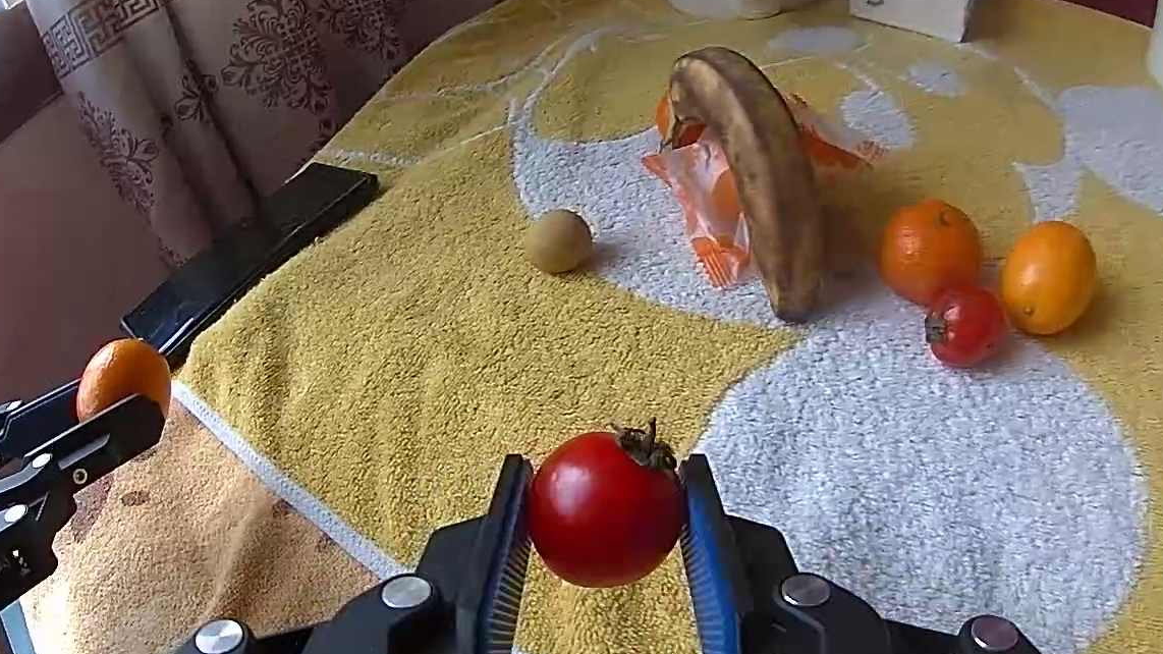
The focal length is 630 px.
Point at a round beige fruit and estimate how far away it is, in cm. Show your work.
Location: (562, 238)
Edges: (524, 242), (594, 242)
Apparent size = 594 - 524 = 70 px
Physical size ~ 2.9 cm
Depth = focal length * physical size / apparent size = 630 * 2.9 / 70 = 26.1 cm
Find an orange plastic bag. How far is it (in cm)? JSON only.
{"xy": [703, 205], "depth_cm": 24.8}
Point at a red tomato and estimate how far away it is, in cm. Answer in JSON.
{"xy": [604, 507], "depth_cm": 10.3}
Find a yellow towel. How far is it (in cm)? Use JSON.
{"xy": [425, 303], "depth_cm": 26.9}
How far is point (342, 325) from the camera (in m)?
0.262
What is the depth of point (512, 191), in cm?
31.8
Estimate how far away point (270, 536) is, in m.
0.192
